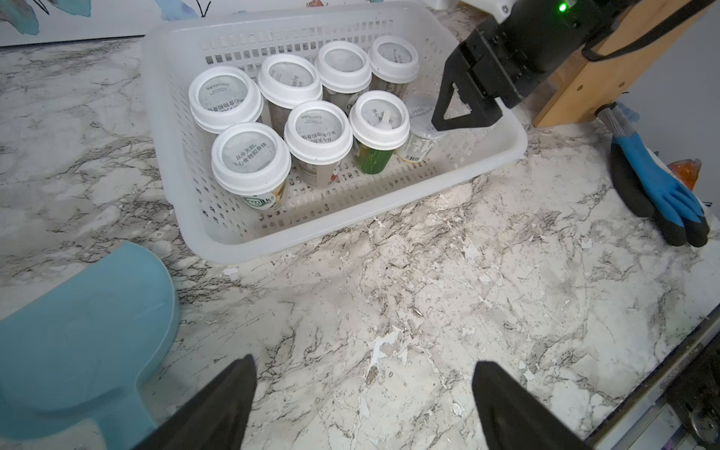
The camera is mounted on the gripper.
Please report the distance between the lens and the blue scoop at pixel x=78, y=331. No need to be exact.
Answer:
I'd say 0.23 metres.
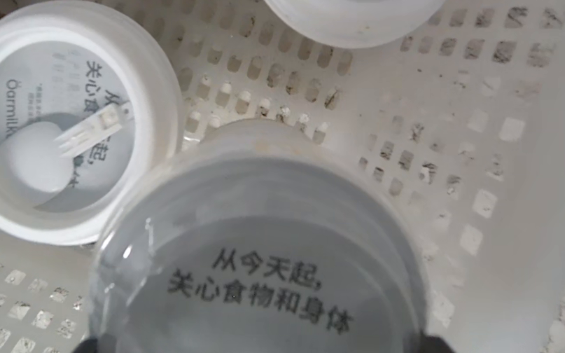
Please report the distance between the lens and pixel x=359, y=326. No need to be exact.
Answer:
I'd say 0.09 metres.
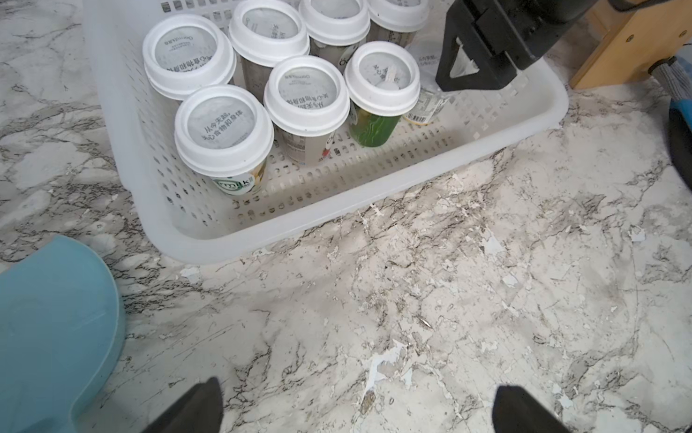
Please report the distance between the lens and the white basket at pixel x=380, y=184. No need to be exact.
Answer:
I'd say 0.21 metres.
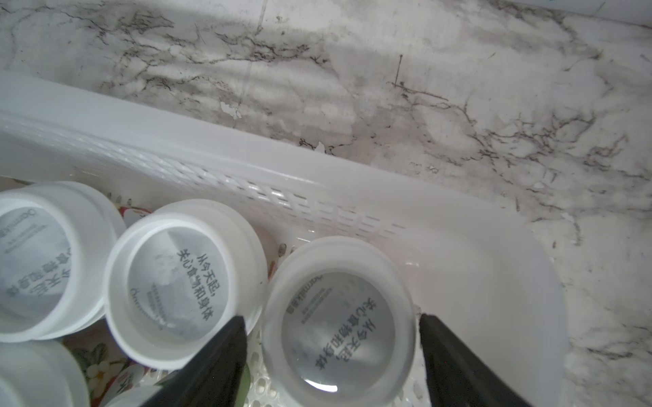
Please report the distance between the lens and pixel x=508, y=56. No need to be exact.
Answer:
I'd say 0.18 metres.
